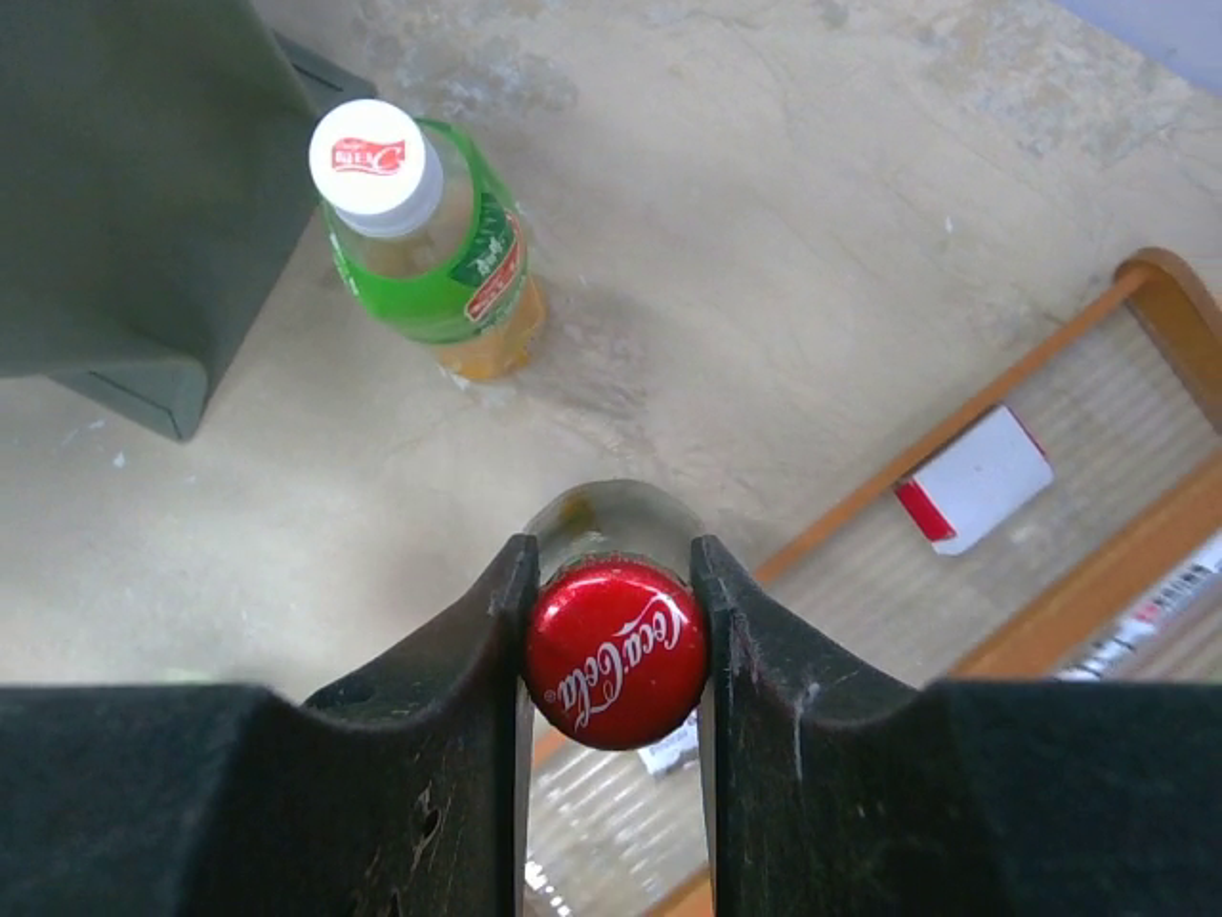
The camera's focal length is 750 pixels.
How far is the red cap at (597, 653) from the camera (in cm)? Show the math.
True span ≈ 2.1 cm
Edges: (526, 653), (705, 653)
Span in pixels = 705 - 526 = 179 px
Distance from the camera = focal length * true span / span in pixels = 750 * 2.1 / 179 = 8.8 cm
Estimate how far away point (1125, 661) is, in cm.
25.7
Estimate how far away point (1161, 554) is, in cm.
25.8
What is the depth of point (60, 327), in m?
0.28
